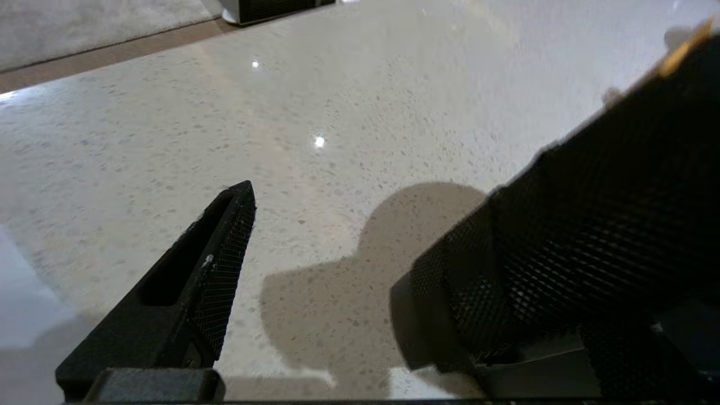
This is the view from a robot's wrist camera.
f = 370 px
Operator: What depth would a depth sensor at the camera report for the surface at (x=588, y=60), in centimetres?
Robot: ~36.0 cm.
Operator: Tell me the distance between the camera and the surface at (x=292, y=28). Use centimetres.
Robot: ~30.4 cm.
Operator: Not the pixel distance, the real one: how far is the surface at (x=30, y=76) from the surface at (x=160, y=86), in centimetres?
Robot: ~139.8 cm.
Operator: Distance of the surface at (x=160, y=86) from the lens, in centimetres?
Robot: ~24.5 cm.
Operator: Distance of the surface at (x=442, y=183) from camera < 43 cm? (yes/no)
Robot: Yes.
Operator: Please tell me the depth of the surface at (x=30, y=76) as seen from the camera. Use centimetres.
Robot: ~119.6 cm.
